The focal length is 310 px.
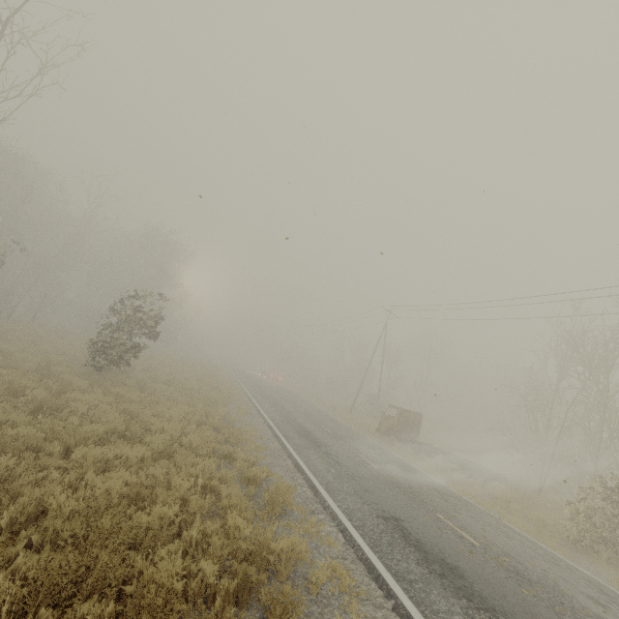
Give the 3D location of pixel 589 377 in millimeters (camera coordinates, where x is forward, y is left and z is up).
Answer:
(16031, -14503, -3532)

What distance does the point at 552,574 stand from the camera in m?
7.57

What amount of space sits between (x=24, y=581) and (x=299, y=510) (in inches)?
207

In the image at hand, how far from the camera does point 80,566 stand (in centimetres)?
418

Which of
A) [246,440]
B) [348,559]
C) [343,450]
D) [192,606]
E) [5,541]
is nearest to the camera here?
[192,606]

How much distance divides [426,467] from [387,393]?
72.1 feet

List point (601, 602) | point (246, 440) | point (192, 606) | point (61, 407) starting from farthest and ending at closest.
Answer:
point (246, 440)
point (61, 407)
point (601, 602)
point (192, 606)

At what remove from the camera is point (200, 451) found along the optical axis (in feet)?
29.6

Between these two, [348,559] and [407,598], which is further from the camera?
[348,559]

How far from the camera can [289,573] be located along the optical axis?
5.27m

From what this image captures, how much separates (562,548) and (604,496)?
2593mm

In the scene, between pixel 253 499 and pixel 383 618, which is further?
pixel 253 499

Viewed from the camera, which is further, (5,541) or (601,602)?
(601,602)

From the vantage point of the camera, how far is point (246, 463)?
9078 millimetres

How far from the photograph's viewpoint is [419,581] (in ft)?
18.9

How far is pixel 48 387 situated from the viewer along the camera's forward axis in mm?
11406

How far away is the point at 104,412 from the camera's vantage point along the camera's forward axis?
1006 centimetres

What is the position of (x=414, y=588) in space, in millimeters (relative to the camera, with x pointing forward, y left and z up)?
(5547, -1881, -5001)

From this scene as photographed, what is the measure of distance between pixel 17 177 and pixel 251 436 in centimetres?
2813

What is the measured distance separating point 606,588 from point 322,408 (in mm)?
22443

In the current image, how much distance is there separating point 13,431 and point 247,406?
1341 centimetres
